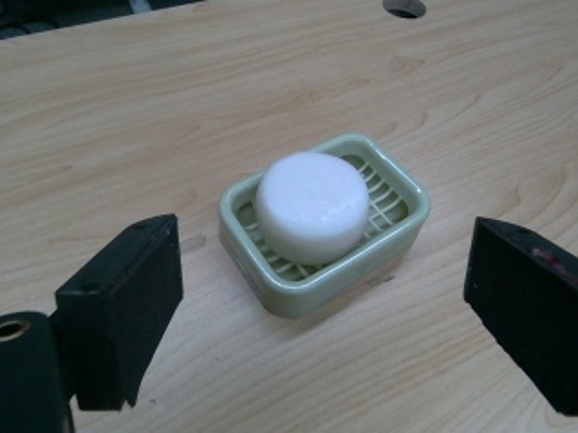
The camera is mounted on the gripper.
The real-world width of the round white soap bar is close to 63 mm.
The distance separating the round white soap bar at column 311, row 206 and the pale green slatted soap dish at column 403, row 222 is roughly 63 mm.
